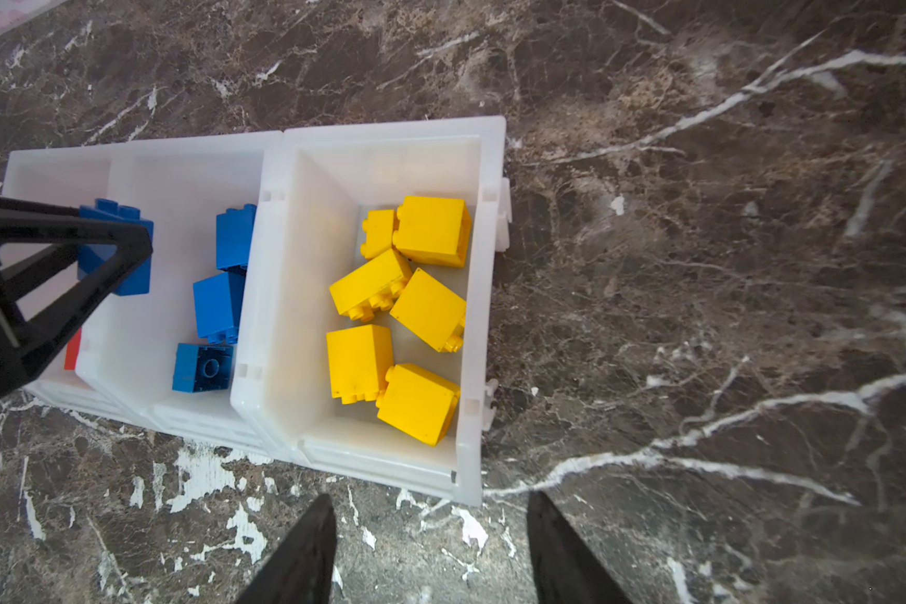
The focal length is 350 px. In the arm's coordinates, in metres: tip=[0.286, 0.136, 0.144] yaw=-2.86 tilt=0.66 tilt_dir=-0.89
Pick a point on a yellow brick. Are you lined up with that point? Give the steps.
Yellow brick: at (430, 309)
Going straight down, the gripper lands at: (465, 456)
Error right in the image ≈ -0.027 m
Error up in the image ≈ 0.066 m
Image right, in the arm's axes = (cos(yaw), sin(yaw)) = (cos(-2.86), sin(-2.86)) = (-0.961, -0.278)
Image up, in the arm's axes = (-sin(yaw), cos(yaw)) = (0.278, -0.961)
Move = error right × image right + error up × image up = -0.027 × (-0.961, -0.278) + 0.066 × (0.278, -0.961) = (0.044, -0.056) m
Target = tip + move = (0.286, 0.136) + (0.044, -0.056) = (0.330, 0.080) m
Distance to move = √(0.044² + (-0.056)²) = 0.071 m
Lined up (within 0.02 m)? 0.071 ≥ 0.02, so no
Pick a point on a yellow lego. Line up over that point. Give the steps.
Yellow lego: at (419, 400)
Going straight down, the gripper lands at: (465, 456)
Error right in the image ≈ -0.034 m
Error up in the image ≈ 0.017 m
Image right, in the arm's axes = (cos(yaw), sin(yaw)) = (cos(-2.86), sin(-2.86)) = (-0.961, -0.278)
Image up, in the arm's axes = (-sin(yaw), cos(yaw)) = (0.278, -0.961)
Move = error right × image right + error up × image up = -0.034 × (-0.961, -0.278) + 0.017 × (0.278, -0.961) = (0.037, -0.007) m
Target = tip + move = (0.286, 0.136) + (0.037, -0.007) = (0.323, 0.129) m
Distance to move = √(0.037² + (-0.007)²) = 0.038 m
Lined up before moving (within 0.02 m)? 0.038 ≥ 0.02, so no
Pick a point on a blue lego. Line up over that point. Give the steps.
Blue lego: at (201, 363)
Going straight down, the gripper lands at: (465, 456)
Error right in the image ≈ -0.202 m
Error up in the image ≈ 0.037 m
Image right, in the arm's axes = (cos(yaw), sin(yaw)) = (cos(-2.86), sin(-2.86)) = (-0.961, -0.278)
Image up, in the arm's axes = (-sin(yaw), cos(yaw)) = (0.278, -0.961)
Move = error right × image right + error up × image up = -0.202 × (-0.961, -0.278) + 0.037 × (0.278, -0.961) = (0.204, 0.021) m
Target = tip + move = (0.286, 0.136) + (0.204, 0.021) = (0.490, 0.157) m
Distance to move = √(0.204² + 0.021²) = 0.205 m
Lined up before moving (within 0.02 m)? 0.205 ≥ 0.02, so no
